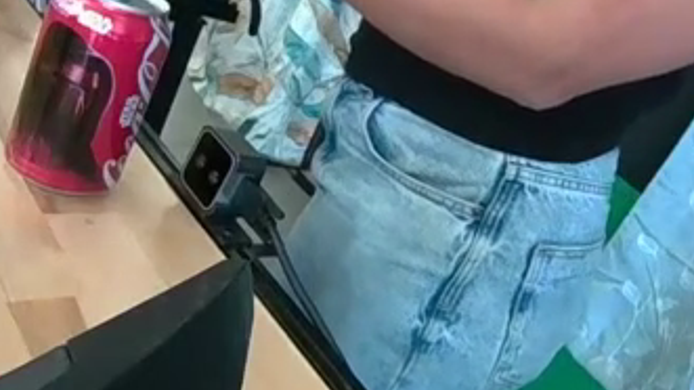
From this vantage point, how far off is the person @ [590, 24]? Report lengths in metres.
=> About 0.398 m.
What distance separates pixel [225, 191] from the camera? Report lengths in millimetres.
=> About 455 mm.
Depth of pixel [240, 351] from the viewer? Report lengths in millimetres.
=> About 103 mm.
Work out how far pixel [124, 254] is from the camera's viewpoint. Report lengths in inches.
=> About 15.7 in.
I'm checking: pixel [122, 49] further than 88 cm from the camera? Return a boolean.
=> False
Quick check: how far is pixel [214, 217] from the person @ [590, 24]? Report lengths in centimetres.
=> About 26.8 cm.
